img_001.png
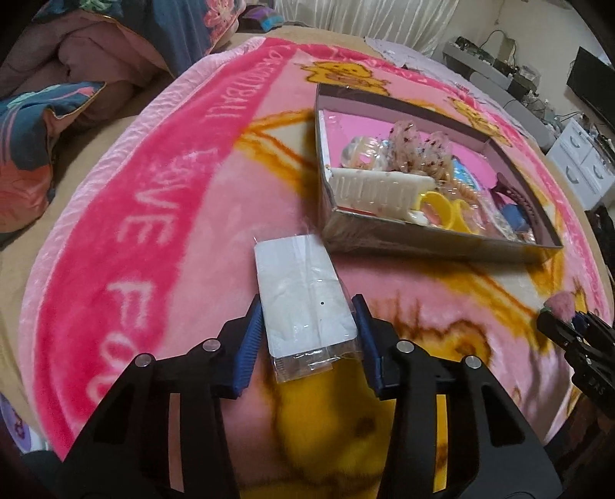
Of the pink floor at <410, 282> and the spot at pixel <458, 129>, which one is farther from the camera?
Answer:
Farther: the spot at pixel <458, 129>
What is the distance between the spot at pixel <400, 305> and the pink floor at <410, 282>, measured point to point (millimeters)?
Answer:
My estimate is 20mm.
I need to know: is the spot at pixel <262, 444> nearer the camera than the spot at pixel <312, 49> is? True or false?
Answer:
true
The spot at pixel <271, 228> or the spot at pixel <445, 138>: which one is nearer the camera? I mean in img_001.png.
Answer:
The spot at pixel <271, 228>, by the look of it.
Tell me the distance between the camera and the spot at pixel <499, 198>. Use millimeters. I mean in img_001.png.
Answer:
229mm from the camera.
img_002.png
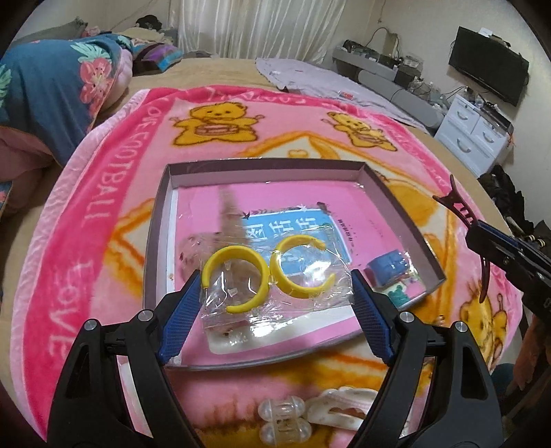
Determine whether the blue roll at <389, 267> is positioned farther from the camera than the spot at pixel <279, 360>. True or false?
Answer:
true
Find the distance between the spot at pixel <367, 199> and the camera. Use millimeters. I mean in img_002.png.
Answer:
Close to 315mm.
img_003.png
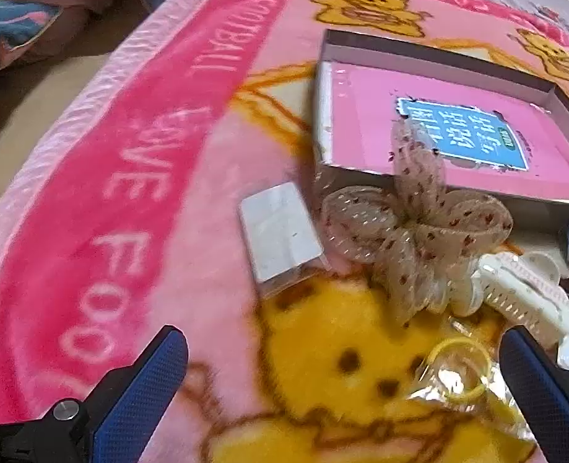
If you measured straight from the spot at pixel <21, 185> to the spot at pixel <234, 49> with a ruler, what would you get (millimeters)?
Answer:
About 272mm apart.
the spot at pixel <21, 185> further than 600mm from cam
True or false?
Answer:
false
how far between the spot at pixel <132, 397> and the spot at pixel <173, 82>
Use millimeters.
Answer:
Roughly 338mm.
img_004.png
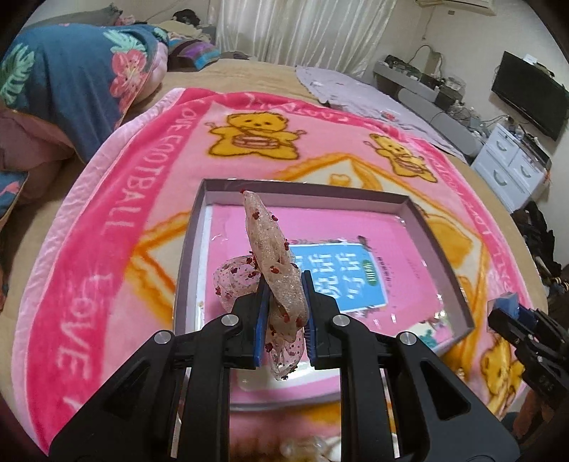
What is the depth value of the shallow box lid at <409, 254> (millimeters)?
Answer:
Looks like 272mm.
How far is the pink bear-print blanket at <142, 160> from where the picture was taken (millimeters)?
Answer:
Somewhere near 297mm.
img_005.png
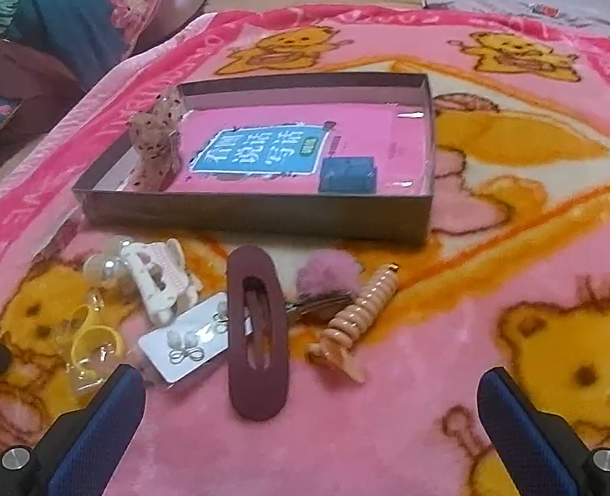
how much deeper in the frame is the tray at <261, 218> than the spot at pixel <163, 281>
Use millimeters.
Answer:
Approximately 48mm.
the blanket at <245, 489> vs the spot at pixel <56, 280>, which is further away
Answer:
That's the spot at pixel <56, 280>.
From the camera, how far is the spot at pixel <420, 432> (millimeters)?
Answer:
Roughly 187mm.
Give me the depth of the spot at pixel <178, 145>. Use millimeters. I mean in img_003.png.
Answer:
Roughly 292mm from the viewpoint.
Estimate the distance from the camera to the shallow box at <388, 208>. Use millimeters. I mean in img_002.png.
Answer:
Somewhere near 284mm.
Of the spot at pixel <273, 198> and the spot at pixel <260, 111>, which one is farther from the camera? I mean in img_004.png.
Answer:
The spot at pixel <260, 111> is farther.
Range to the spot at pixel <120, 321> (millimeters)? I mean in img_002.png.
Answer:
I'd say 142mm.
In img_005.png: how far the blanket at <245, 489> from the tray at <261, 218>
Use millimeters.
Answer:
Roughly 183mm in a straight line.
